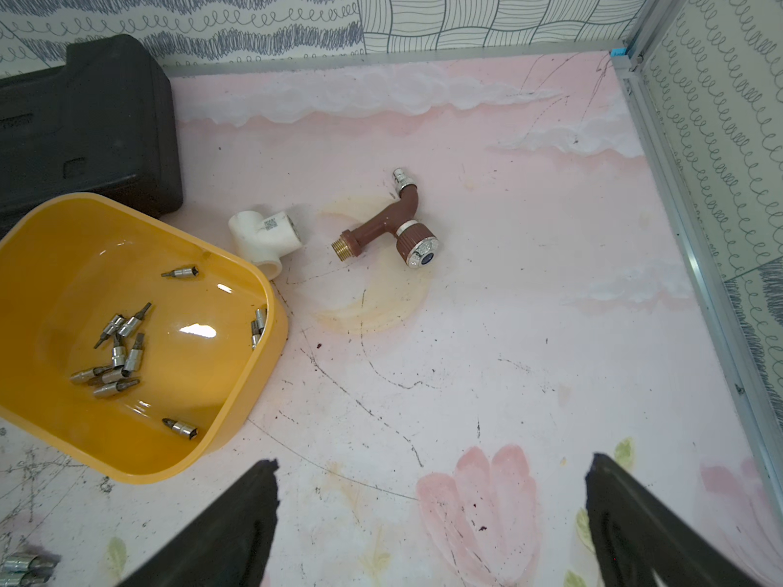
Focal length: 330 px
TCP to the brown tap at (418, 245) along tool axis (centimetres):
23.4
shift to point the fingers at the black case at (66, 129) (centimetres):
left by 34.7, up by 7.3
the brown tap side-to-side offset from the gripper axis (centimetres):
left by 1.2
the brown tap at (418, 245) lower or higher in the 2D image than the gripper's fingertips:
higher
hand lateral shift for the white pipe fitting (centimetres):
left by 15.9
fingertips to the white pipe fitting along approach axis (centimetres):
23.6
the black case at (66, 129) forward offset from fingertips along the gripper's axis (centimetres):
27.5
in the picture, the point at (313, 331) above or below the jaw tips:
above
